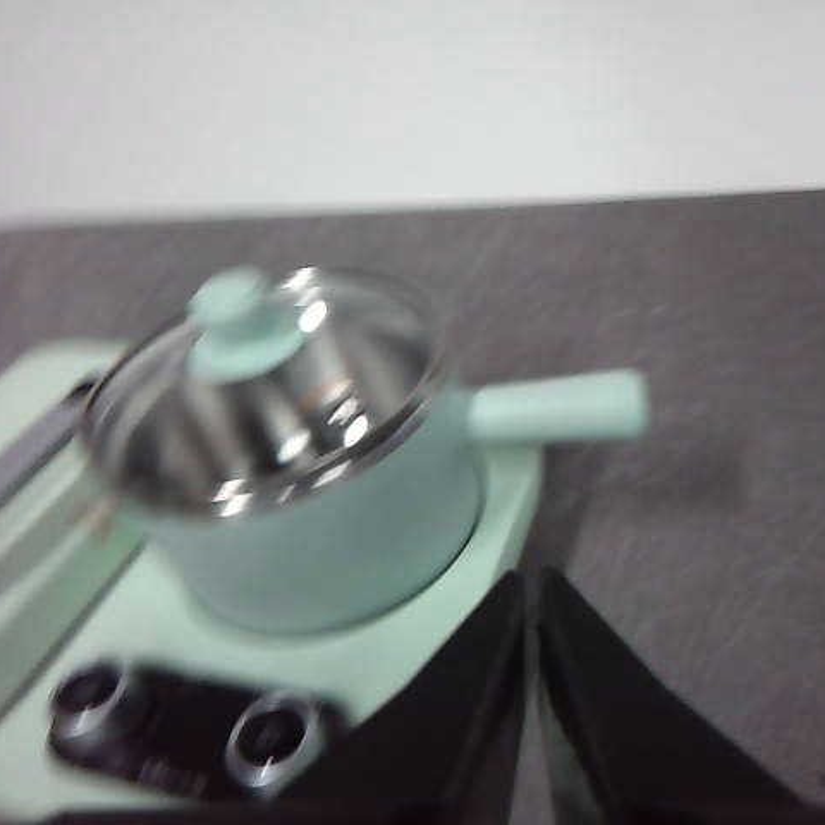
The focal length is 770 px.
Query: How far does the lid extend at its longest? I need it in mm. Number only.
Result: 150
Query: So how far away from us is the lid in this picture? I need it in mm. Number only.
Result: 336
